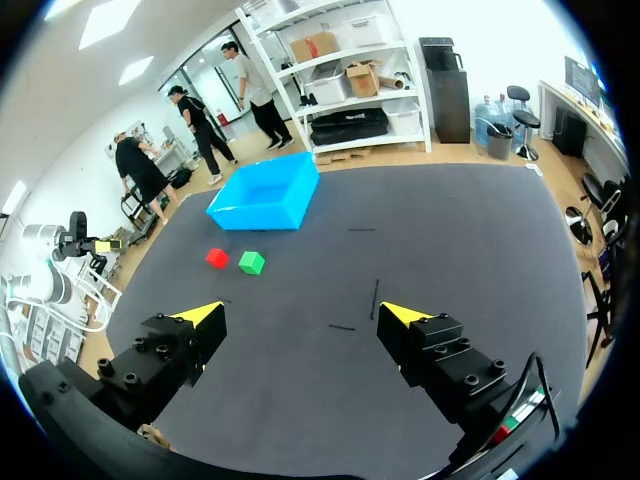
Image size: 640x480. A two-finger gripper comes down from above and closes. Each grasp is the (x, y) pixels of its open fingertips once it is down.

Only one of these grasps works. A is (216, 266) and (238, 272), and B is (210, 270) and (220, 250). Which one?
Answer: B

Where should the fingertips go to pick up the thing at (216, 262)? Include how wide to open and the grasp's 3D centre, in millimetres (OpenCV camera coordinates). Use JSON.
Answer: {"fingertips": [[210, 272], [231, 251]], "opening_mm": 66, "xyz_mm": [-185, 61, 417]}

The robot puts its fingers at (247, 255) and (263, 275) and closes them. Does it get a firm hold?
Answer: Yes

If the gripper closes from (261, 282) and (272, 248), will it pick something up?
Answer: No

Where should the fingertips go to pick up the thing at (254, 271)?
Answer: [[245, 282], [264, 249]]

